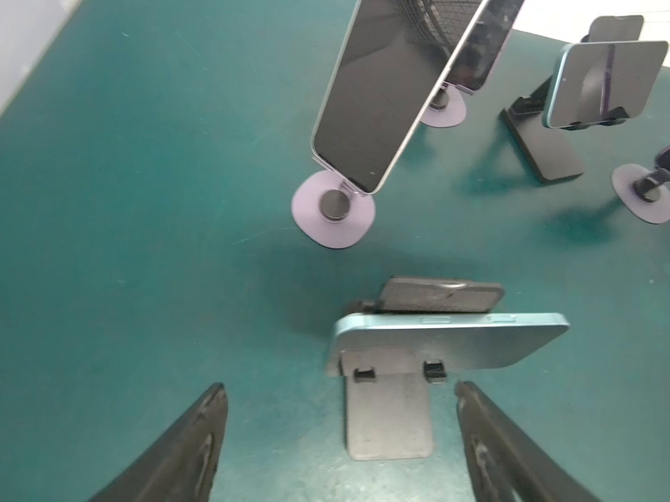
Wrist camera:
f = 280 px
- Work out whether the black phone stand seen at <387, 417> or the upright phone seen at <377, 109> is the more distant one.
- The black phone stand.
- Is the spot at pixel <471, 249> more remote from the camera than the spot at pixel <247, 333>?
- Yes.
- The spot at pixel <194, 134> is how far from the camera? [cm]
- 30.6cm.
